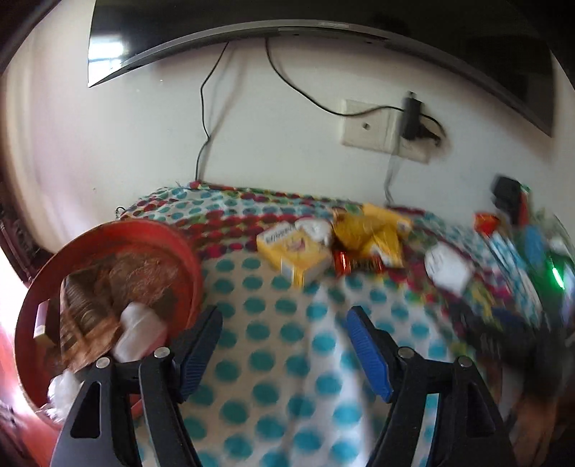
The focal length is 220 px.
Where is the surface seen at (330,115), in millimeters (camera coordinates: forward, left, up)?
(329, -81, 230)

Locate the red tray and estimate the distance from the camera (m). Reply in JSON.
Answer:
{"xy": [108, 230], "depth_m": 0.286}

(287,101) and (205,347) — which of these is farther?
(287,101)

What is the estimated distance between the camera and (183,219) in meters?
0.36

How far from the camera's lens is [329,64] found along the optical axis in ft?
0.88

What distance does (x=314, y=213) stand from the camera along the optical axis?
0.39 meters

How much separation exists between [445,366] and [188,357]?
10.1 cm

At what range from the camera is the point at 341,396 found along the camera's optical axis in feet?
0.51

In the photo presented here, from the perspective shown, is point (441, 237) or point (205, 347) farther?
point (441, 237)

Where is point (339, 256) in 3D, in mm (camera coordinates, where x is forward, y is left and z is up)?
(273, -70, -12)

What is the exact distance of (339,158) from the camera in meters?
0.38

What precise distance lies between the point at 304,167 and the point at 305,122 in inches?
3.49

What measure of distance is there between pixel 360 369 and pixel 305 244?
160 millimetres

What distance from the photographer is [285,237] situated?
282 mm

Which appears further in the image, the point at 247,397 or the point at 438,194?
the point at 438,194

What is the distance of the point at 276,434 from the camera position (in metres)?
0.13

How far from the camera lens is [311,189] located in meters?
0.43

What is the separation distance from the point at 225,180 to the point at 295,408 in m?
0.43
